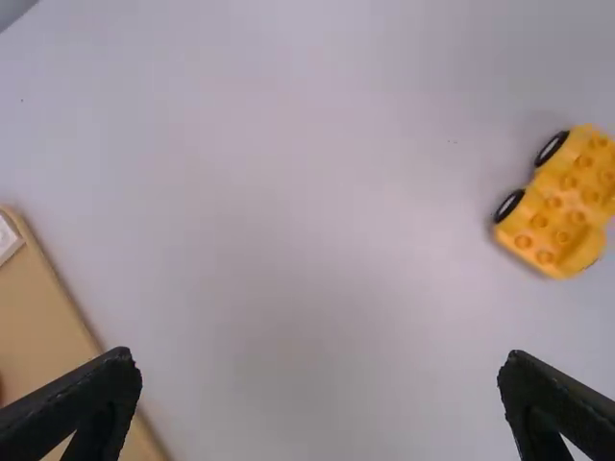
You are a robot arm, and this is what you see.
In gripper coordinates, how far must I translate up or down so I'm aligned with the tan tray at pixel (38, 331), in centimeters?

Down 13.0 cm

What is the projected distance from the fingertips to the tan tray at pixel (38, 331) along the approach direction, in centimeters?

16.5 cm

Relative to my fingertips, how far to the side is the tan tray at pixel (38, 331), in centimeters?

Left 22.4 cm

